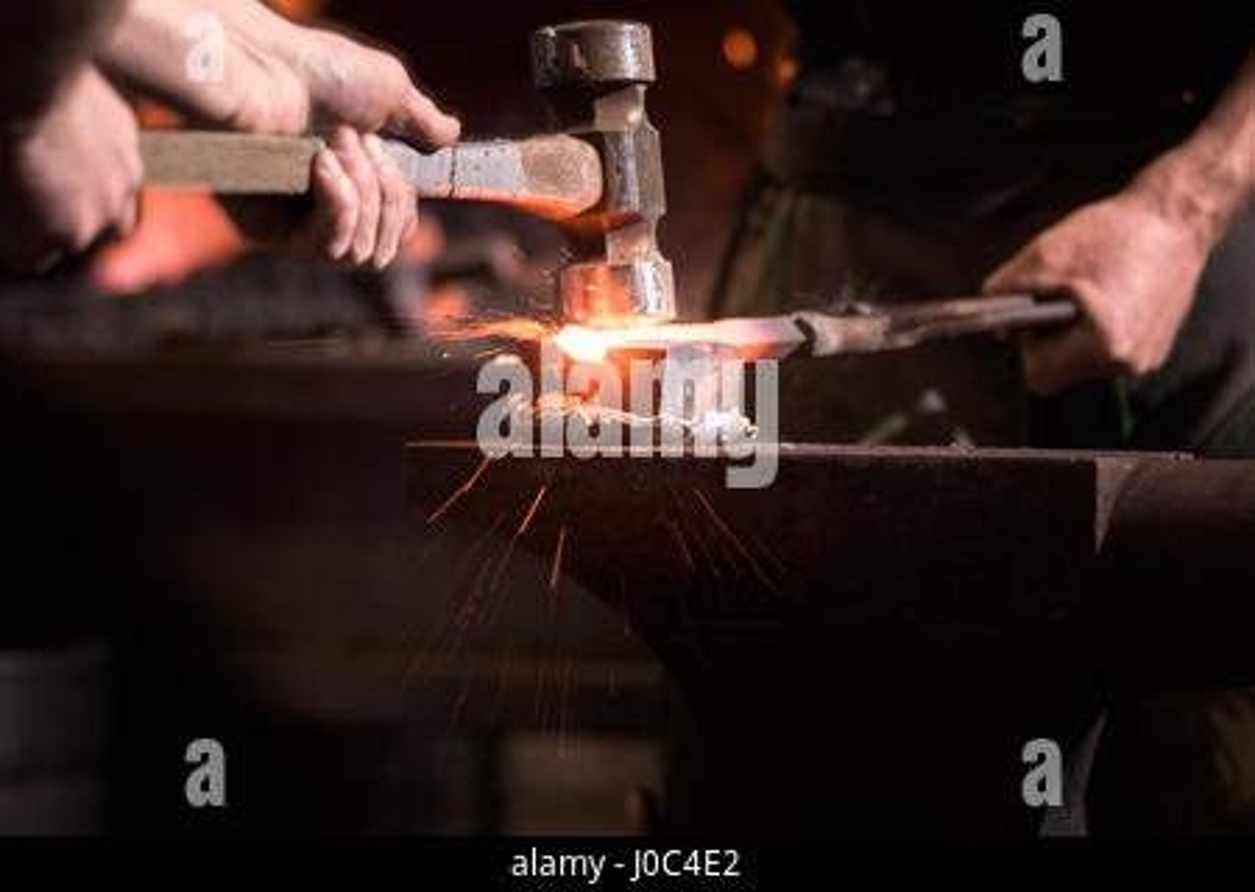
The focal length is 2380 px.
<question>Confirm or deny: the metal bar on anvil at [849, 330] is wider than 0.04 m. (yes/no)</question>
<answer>no</answer>
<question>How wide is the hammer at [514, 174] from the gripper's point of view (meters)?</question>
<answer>0.143 m</answer>
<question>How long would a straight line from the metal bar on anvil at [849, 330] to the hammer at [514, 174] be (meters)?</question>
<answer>0.222 m</answer>
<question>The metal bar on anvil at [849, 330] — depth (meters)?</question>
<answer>1.268 m</answer>
